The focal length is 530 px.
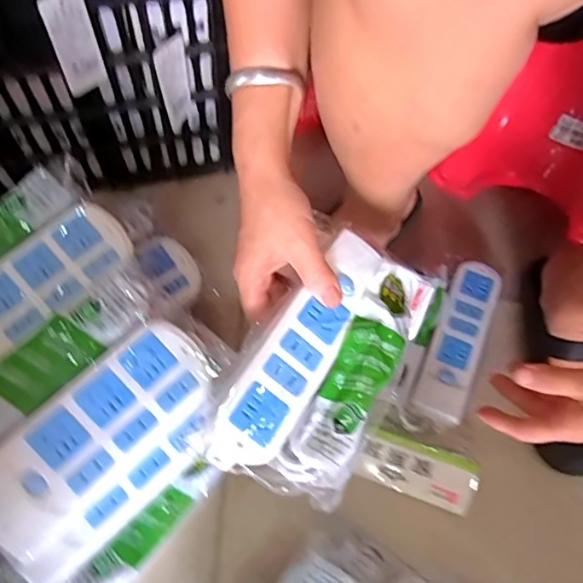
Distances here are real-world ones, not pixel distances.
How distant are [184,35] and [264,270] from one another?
27.6 centimetres

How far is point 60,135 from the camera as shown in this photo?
59.1 cm

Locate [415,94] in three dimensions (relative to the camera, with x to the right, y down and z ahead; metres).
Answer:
(0.069, -0.110, 0.310)

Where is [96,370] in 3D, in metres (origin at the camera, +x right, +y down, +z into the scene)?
(-0.146, 0.060, 0.388)

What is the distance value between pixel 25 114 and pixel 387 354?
44.2 centimetres

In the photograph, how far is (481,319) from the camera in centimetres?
59.8

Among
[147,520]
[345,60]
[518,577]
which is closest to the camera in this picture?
[345,60]

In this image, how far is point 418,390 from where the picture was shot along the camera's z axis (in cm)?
55.8

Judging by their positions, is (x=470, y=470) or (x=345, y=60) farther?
(x=470, y=470)

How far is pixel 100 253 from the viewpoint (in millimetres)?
472

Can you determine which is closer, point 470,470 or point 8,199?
point 8,199

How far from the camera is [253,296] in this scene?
0.40 m

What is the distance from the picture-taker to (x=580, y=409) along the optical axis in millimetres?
397

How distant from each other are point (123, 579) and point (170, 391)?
17.5 centimetres

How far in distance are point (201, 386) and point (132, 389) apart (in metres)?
0.05

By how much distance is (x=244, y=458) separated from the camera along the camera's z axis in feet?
1.15

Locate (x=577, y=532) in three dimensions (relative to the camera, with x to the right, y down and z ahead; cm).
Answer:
(28.6, 24.3, 52.0)

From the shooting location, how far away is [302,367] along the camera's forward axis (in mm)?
381

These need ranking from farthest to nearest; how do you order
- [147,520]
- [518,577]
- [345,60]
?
1. [518,577]
2. [147,520]
3. [345,60]

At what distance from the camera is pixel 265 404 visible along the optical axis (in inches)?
14.27

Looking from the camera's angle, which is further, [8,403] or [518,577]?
[518,577]

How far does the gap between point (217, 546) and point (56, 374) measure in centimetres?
23.9

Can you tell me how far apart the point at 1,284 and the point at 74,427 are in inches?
6.33
